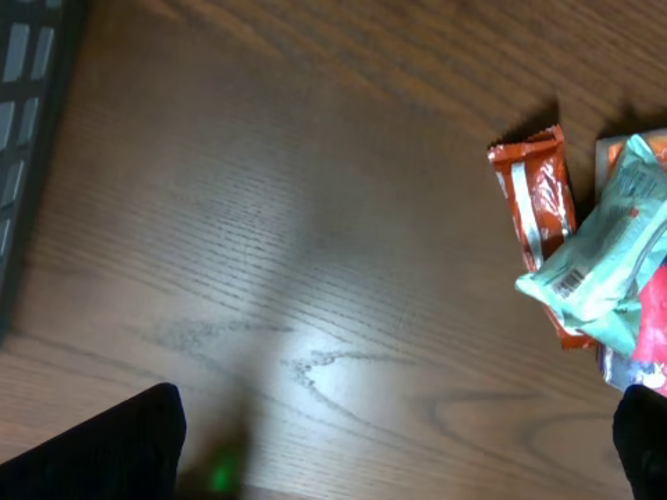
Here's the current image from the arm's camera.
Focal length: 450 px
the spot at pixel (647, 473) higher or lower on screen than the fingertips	Lower.
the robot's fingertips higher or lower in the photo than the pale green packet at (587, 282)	Lower.
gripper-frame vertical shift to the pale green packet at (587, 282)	7.1 cm down.
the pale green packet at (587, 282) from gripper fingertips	22.6 cm.
